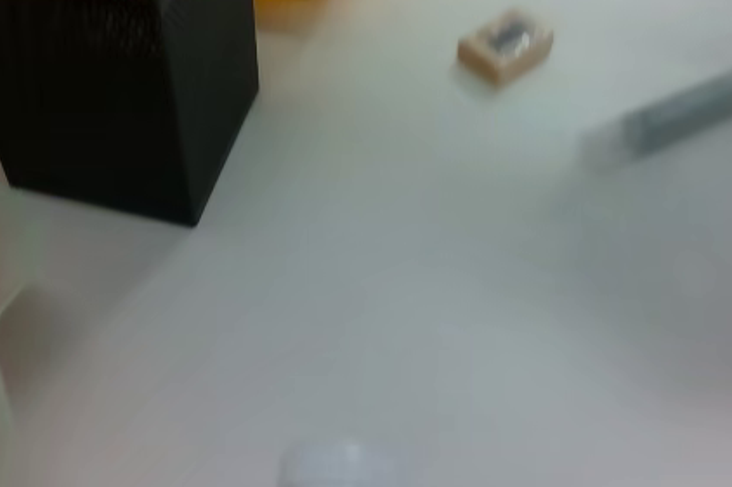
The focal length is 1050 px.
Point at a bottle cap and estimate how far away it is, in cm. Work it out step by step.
Location: (337, 475)
Opposite edges: (281, 470), (403, 470)
Size in the image = 403 - 281 = 122 px
Physical size ~ 3.6 cm
Distance from the camera = focal length * physical size / size in the image = 1050 * 3.6 / 122 = 31.0 cm
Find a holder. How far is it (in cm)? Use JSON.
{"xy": [104, 33], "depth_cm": 30.8}
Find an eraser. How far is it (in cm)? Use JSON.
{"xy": [505, 44], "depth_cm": 44.8}
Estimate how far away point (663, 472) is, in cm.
31.7
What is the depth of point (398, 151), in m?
0.414
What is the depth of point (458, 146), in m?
0.417
